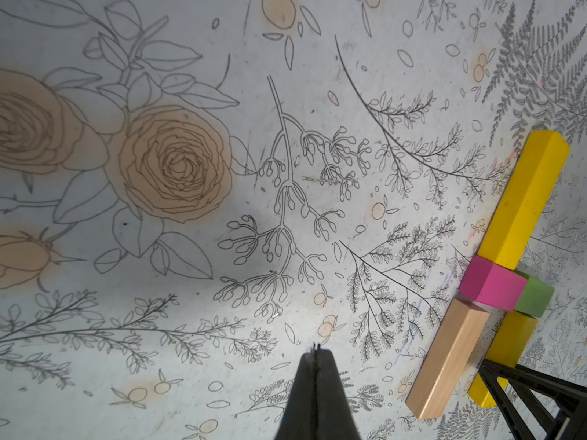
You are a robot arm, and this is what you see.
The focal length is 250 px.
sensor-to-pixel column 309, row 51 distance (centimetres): 10.0
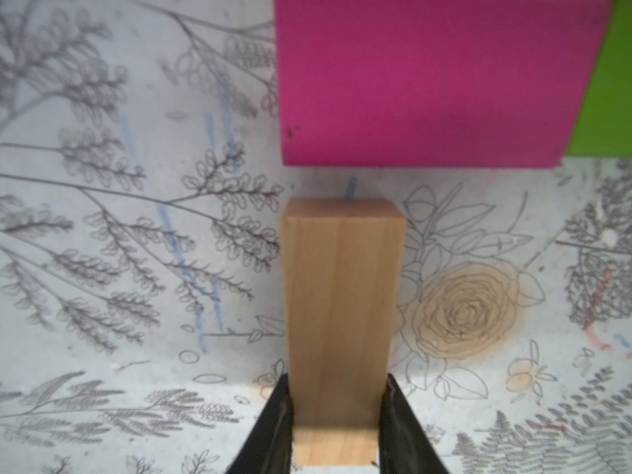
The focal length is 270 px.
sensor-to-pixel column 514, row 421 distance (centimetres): 11.0
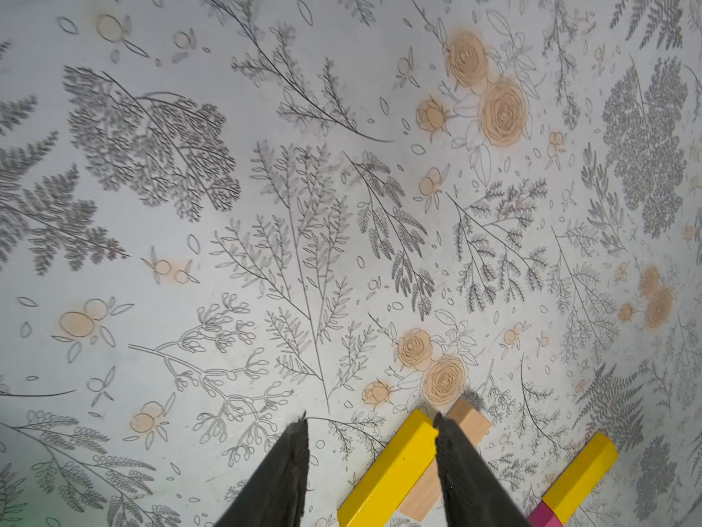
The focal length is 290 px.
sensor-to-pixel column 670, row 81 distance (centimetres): 23.5
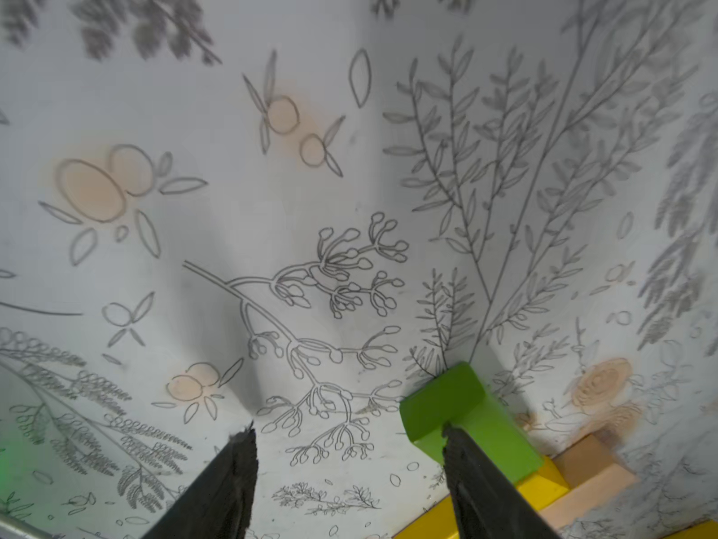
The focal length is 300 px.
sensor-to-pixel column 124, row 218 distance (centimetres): 6.5
